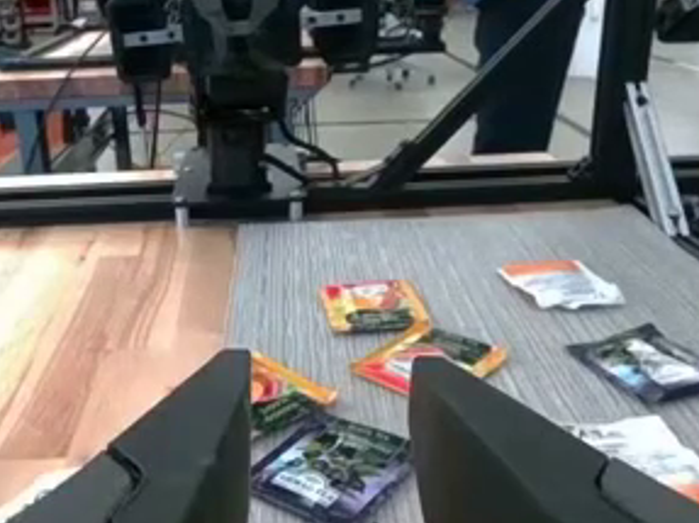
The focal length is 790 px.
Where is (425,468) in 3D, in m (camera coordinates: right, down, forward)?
(0.009, 0.026, 0.099)

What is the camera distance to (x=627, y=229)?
0.70 meters

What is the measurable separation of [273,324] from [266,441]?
0.14m

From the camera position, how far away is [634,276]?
61.2 cm

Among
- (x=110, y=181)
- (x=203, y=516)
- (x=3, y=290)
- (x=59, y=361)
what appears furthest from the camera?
(x=110, y=181)

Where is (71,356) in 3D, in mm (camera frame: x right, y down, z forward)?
(-180, 61, 496)

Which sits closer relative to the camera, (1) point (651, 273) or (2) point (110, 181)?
(1) point (651, 273)

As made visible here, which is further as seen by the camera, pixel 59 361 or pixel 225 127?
pixel 225 127

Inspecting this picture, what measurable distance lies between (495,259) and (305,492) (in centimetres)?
33.1

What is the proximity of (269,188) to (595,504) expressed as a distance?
71.2 centimetres

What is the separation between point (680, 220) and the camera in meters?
0.69

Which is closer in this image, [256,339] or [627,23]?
[256,339]

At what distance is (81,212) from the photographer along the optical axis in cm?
76.4

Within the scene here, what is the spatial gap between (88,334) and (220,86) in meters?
0.28

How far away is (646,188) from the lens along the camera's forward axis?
0.73 metres

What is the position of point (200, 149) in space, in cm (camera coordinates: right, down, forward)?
(-16.0, -12.0, 83.2)

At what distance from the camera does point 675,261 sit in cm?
63.6

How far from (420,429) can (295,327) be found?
0.44 metres

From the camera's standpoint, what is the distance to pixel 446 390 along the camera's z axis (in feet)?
0.31

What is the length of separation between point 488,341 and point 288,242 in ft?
0.78

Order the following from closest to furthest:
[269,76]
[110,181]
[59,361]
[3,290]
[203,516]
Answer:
[203,516], [59,361], [3,290], [269,76], [110,181]

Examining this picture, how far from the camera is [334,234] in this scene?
2.337ft

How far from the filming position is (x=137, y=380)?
46.4cm
